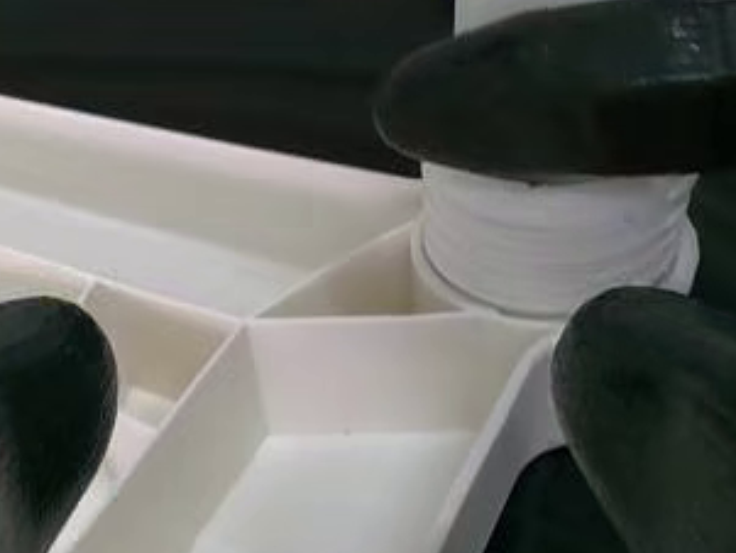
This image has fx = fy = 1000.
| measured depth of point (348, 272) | 9 inches |
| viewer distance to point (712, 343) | 3 inches |
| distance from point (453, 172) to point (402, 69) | 1 inch |
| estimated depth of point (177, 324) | 8 inches |
